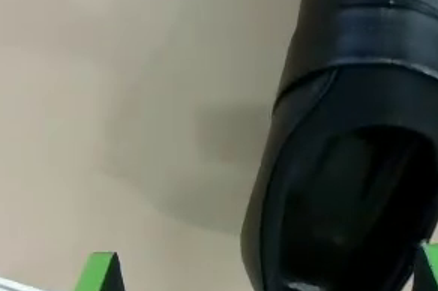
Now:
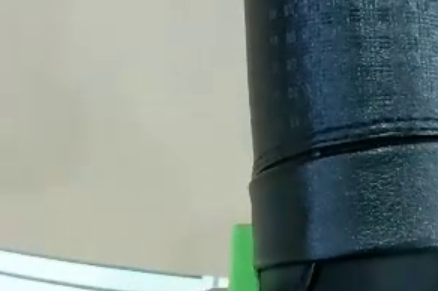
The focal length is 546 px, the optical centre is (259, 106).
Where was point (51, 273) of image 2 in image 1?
hidden
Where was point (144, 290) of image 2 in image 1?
out of view
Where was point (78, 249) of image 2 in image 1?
[50, 282]
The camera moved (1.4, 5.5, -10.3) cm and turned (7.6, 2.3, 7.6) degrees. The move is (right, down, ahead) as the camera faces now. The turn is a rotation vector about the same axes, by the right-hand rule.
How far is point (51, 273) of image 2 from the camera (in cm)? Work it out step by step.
Same point in image 1: hidden, so can't triangulate
Depth by eye ≈ 52.8 cm
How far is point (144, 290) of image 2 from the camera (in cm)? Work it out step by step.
Same point in image 1: out of view, so can't triangulate
Depth by eye ≈ 54.1 cm
